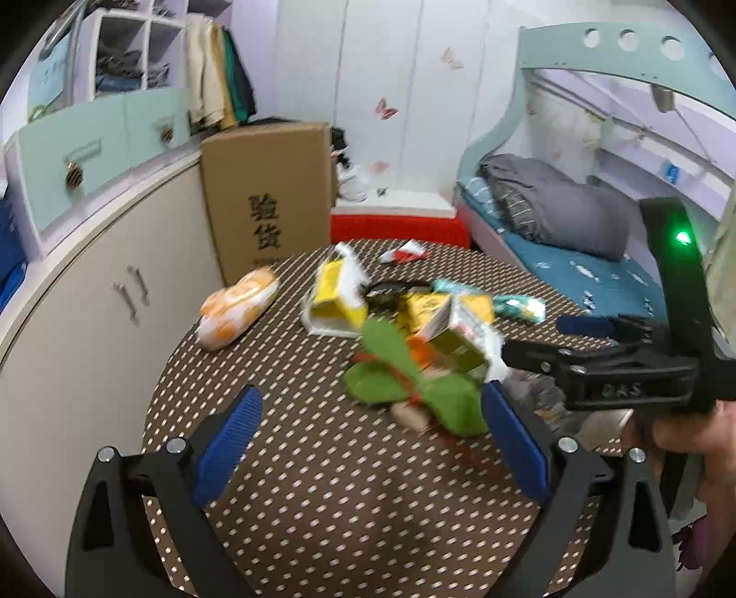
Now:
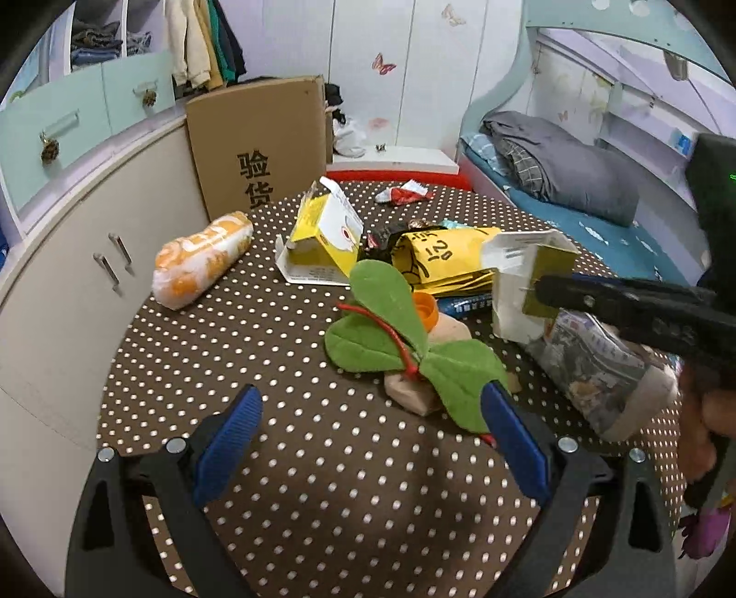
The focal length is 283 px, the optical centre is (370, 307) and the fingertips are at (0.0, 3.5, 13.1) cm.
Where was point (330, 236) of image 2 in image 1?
[346, 297]
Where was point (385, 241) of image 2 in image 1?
[388, 295]
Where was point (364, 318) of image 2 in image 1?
[374, 362]
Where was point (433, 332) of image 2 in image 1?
[430, 368]
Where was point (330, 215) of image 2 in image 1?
[346, 279]
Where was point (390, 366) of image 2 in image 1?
[397, 397]
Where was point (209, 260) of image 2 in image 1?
[246, 310]
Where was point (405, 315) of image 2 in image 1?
[407, 356]
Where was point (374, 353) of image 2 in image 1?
[383, 388]
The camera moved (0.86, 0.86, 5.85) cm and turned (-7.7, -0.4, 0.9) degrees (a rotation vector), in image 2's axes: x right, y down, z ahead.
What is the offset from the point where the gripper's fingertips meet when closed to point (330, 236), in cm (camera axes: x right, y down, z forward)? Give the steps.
Match in image 1: (346, 297)
Lens distortion: too large to triangulate
Depth ≈ 21.1 cm
Right of the camera ≈ -3.1 cm
Down from the camera ≈ -5.4 cm
From the fingertips = (right, down, depth) − fingertips = (-3.1, -5.4, 21.1) − (0.0, 3.5, 13.1) = (-3.1, -8.9, 8.0) cm
Between the fingers? no
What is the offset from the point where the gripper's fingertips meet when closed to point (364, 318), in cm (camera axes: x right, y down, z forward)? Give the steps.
Match in image 1: (374, 362)
Lens distortion: too large to triangulate
Depth ≈ 15.9 cm
Right of the camera = (x − centre x) × depth ÷ focal length = (364 − 370) × 15.9 ÷ 283 = -0.3 cm
Down from the camera = (y − centre y) × depth ÷ focal length = (318 − 307) × 15.9 ÷ 283 = 0.6 cm
From the fingertips = (right, down, depth) − fingertips = (-0.3, 0.6, 15.9) − (0.0, 3.5, 13.1) = (-0.3, -2.9, 2.8) cm
Between the fingers? no
